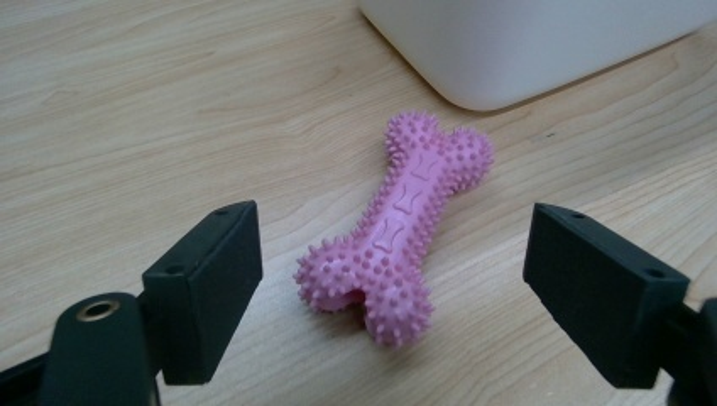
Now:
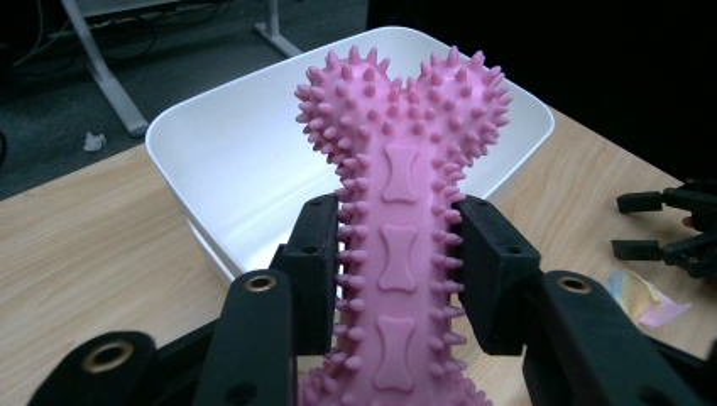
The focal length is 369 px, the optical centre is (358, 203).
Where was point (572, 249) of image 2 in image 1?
out of view
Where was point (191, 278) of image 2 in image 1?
[334, 24]
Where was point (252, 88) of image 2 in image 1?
out of view
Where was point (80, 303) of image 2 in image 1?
[223, 27]
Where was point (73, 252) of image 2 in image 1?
out of view
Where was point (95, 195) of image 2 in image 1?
out of view
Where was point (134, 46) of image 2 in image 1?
out of view
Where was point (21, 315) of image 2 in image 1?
[171, 27]
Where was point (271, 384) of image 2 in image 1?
on the gripper
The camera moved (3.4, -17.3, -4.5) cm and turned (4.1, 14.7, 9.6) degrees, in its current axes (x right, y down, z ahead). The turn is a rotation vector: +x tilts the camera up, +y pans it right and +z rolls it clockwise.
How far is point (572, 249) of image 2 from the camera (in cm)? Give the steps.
Same point in image 1: out of view, so can't triangulate
Depth ≈ 38.8 cm
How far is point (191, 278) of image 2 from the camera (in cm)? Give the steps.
Same point in image 1: (334, 24)
Lens distortion: small
With the camera's turn undone = (334, 24) rotated by (-4.1, -14.7, -9.6) degrees = (209, 61)
Parallax in y = 61 - 278 = -217 px
Pixels from centre = 61 - 203 = -142 px
Depth = (focal length · move down - pixels from centre · move ahead) / parallax = (369 · (-17.3) - (-142) · (-4.5)) / (-217) = (-6383.7 - 639) / (-217) = -7022.7 / (-217) = 32.4 cm
